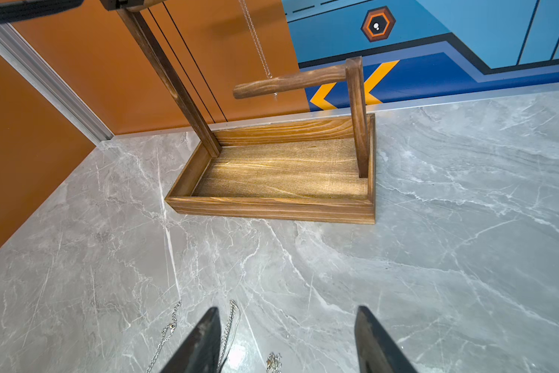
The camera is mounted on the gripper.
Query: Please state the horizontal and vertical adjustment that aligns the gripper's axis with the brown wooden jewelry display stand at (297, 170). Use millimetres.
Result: right: 11 and down: 78
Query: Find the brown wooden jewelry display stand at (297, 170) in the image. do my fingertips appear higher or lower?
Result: lower
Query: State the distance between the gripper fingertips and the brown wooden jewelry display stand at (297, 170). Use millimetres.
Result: 301
